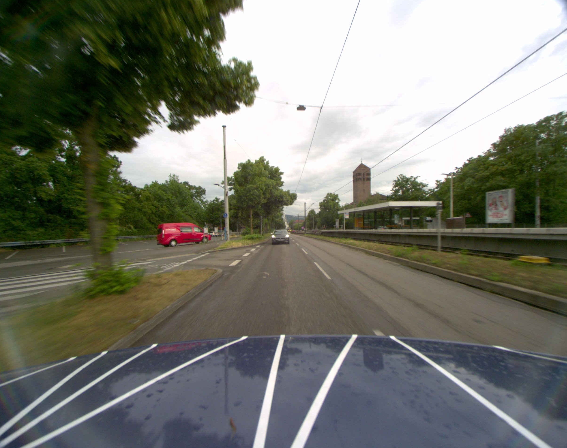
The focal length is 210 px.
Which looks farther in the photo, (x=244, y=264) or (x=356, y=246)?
(x=356, y=246)

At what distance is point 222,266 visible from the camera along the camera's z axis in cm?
920

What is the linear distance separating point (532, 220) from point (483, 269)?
3617cm

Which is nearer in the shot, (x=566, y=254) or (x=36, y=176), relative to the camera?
(x=566, y=254)

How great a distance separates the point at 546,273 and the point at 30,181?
98.1ft

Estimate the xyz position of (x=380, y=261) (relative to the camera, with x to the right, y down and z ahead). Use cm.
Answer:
(428, 169, 948)

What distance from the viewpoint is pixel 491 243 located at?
10486 mm

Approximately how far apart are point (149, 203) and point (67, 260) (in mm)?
26797

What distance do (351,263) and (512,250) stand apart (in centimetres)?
728

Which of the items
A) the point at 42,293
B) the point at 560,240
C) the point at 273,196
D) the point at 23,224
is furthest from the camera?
the point at 273,196

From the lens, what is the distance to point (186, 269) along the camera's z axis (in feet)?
30.3

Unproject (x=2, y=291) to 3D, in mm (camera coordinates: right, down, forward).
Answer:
(-9289, 2236, 6944)

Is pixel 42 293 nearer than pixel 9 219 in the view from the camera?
Yes

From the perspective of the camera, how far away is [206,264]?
10320 millimetres

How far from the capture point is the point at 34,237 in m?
19.0

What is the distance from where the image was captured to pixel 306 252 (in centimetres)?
1345

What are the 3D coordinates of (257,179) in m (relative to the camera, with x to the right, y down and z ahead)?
(-2.98, -4.90, 23.63)

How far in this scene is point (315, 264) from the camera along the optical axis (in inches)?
359

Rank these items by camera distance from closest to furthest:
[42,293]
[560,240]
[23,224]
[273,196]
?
[42,293], [560,240], [23,224], [273,196]

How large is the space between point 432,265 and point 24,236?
29420mm

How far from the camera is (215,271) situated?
7893 mm

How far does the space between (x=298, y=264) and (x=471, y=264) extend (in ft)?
19.3

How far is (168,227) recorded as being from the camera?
20.5m
